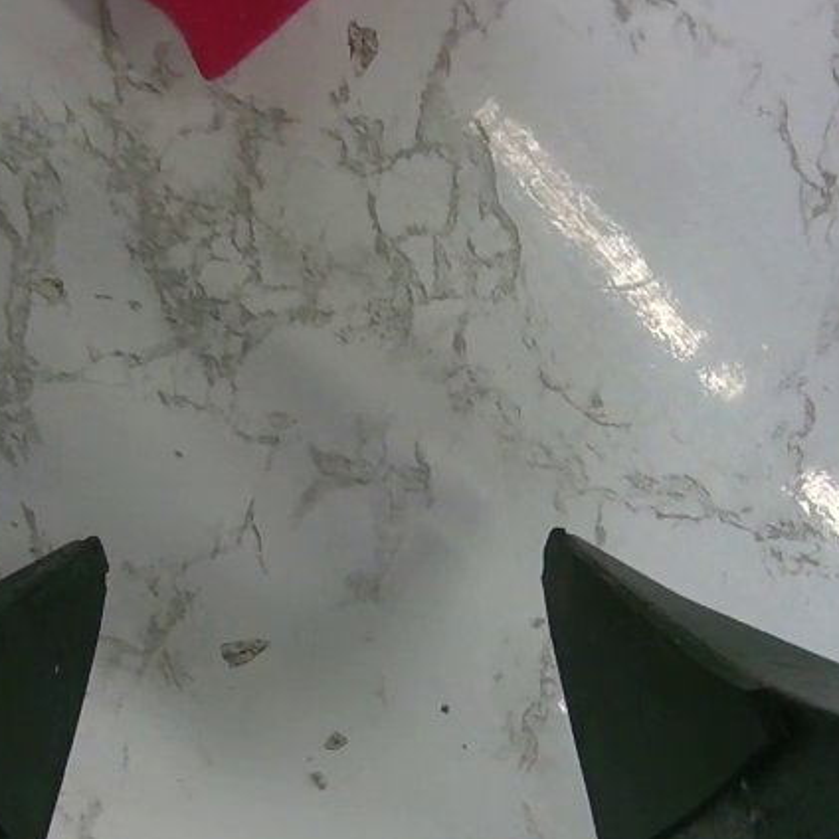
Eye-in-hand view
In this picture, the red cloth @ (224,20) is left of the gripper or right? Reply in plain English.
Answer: Relative to the end effector, the red cloth @ (224,20) falls on the left.
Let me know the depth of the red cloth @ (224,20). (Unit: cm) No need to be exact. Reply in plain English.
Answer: The picture puts the red cloth @ (224,20) at a depth of 12 centimetres.
